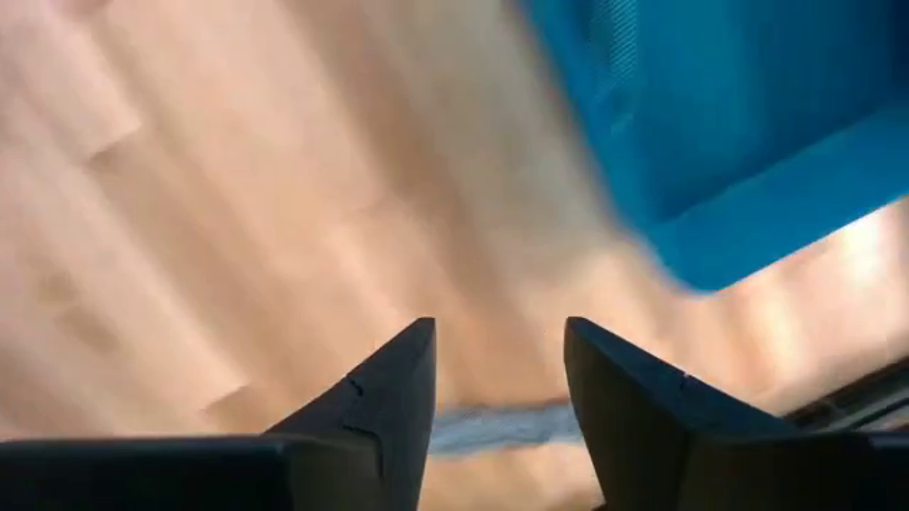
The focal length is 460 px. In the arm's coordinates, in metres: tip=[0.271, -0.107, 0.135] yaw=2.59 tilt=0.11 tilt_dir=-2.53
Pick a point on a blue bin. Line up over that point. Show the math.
Blue bin: at (736, 94)
Where the gripper would land: (471, 222)
Gap right in the picture: about 0.139 m
Gap up in the picture: about 0.068 m
Picture right, in the arm's axes = (cos(yaw), sin(yaw)) = (cos(2.59), sin(2.59)) = (-0.852, 0.524)
Picture up, in the arm's axes = (-sin(yaw), cos(yaw)) = (-0.524, -0.852)
Move = gap right * picture right + gap up * picture up = 0.139 * (-0.852, 0.524) + 0.068 * (-0.524, -0.852) = (-0.154, 0.015) m
New position = tip + move = (0.271, -0.107) + (-0.154, 0.015) = (0.117, -0.092) m
Distance to move = sqrt((-0.154)^2 + 0.015^2) = 0.155 m
Already lined up (within 0.02 m)? 0.155 >= 0.02, so no
